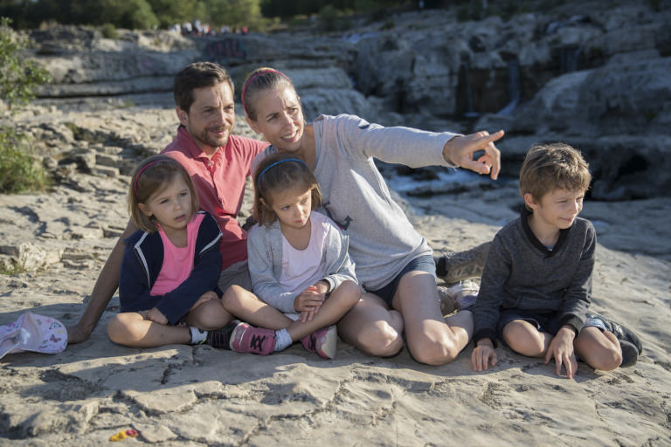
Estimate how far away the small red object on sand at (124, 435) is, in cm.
171.4
